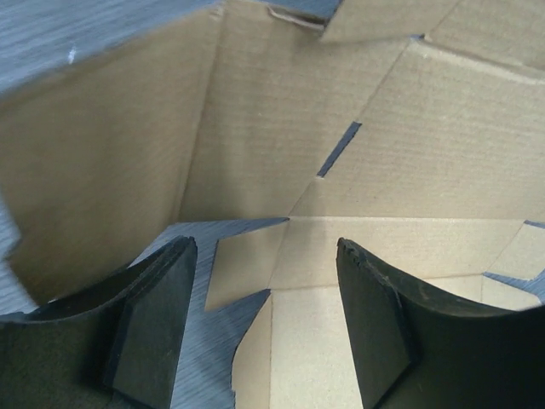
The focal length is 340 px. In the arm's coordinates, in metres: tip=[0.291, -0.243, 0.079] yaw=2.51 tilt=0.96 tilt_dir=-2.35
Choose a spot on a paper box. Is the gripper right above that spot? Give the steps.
Paper box: at (428, 189)
Where the gripper would land: (260, 245)
Error right in the picture ≈ 0.082 m
Error up in the picture ≈ 0.027 m
Picture right, in the arm's axes = (cos(yaw), sin(yaw)) = (cos(2.51), sin(2.51)) = (-0.807, 0.590)
Picture up, in the arm's axes = (-sin(yaw), cos(yaw)) = (-0.590, -0.807)
Move = error right * picture right + error up * picture up = 0.082 * (-0.807, 0.590) + 0.027 * (-0.590, -0.807) = (-0.082, 0.027) m
Target = tip + move = (0.291, -0.243) + (-0.082, 0.027) = (0.209, -0.216) m
Length of the move = sqrt((-0.082)^2 + 0.027^2) = 0.086 m
Lined up (within 0.02 m)? 0.086 >= 0.02, so no
